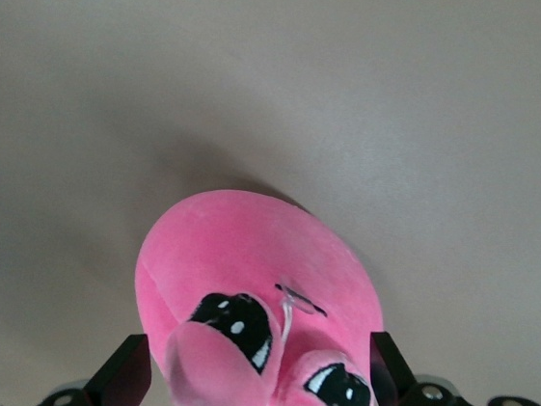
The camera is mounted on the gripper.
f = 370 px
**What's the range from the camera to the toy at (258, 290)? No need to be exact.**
19 cm.

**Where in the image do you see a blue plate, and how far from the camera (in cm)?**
This photo doesn't show any blue plate.

